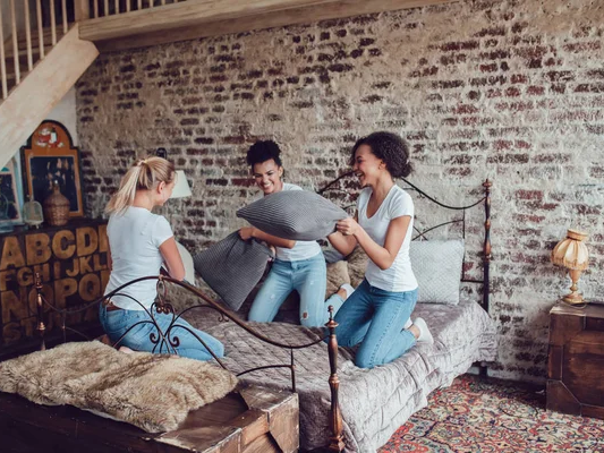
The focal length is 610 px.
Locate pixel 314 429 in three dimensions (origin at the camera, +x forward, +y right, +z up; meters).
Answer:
(2.97, 0.06, -0.99)

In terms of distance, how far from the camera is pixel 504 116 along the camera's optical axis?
4674mm

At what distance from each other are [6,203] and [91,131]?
1270 millimetres

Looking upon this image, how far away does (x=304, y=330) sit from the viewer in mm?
4107

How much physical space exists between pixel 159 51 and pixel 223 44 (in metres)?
0.83

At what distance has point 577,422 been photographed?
3.99 metres

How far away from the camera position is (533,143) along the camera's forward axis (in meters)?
4.60

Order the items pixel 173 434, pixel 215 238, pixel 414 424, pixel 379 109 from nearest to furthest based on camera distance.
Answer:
pixel 173 434
pixel 414 424
pixel 379 109
pixel 215 238

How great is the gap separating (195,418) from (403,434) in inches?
67.4

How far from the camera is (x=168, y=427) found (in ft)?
8.02

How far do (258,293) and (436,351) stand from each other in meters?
1.38

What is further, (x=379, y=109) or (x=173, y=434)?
(x=379, y=109)

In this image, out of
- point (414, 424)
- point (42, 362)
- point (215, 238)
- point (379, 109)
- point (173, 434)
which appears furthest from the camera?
point (215, 238)

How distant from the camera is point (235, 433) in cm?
242

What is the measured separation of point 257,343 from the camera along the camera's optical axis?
3.85 m

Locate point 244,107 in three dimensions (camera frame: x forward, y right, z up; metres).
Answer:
(5.84, -0.56, 1.15)

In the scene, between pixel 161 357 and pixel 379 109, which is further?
pixel 379 109

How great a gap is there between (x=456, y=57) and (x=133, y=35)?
3243 millimetres

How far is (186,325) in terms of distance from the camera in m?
3.47

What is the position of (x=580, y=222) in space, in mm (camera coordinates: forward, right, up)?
(4506, 2039, 29)

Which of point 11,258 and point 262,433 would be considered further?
point 11,258

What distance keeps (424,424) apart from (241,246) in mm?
1699

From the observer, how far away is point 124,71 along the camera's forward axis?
6.54m
